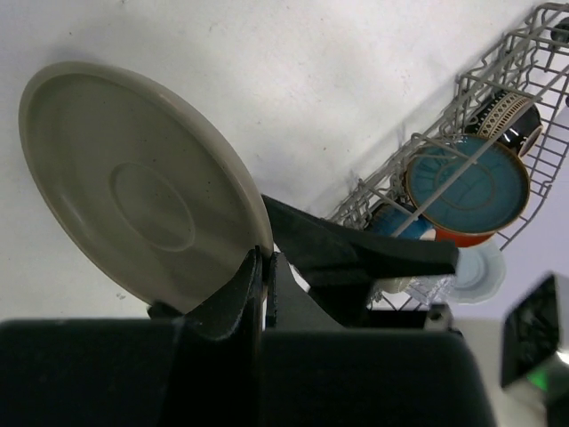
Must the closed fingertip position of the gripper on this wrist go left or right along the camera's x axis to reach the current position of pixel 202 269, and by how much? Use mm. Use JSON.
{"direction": "left", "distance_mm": 34}

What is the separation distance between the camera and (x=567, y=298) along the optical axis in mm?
132

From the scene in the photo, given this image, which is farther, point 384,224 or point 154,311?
point 384,224

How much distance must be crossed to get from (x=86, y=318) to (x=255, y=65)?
23.4cm

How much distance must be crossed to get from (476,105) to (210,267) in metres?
0.464

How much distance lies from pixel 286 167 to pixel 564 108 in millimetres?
786

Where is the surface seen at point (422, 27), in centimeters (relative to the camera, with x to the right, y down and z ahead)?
(13.1, -17.8, 32.5)

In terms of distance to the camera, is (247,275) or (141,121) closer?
(247,275)

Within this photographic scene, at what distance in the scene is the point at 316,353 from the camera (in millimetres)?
32

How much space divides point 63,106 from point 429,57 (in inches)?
13.57

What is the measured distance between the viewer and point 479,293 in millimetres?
597

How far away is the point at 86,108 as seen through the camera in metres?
0.142

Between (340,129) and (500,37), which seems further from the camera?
(500,37)

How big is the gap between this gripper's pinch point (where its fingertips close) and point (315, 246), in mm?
68

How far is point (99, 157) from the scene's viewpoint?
0.516 ft

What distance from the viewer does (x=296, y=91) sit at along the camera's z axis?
277 mm

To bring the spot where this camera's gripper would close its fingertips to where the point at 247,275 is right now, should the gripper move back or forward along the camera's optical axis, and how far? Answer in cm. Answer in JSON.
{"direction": "back", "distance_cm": 3.8}

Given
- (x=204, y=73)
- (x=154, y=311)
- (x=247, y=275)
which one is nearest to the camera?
(x=247, y=275)

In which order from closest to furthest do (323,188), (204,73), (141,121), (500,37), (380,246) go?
1. (141,121)
2. (380,246)
3. (204,73)
4. (323,188)
5. (500,37)

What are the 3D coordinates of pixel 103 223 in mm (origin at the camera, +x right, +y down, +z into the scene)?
(-95, 4, 183)

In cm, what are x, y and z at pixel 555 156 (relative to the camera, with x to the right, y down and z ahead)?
(60.2, -13.2, 76.1)

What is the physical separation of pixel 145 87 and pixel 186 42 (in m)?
0.105

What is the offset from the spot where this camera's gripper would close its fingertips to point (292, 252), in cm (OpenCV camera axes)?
(1.2, 0.6, 7.7)

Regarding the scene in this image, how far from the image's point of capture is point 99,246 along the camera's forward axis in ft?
0.605

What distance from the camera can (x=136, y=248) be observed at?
0.184 m

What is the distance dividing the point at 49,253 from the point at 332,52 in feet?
0.829

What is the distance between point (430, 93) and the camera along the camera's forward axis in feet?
1.298
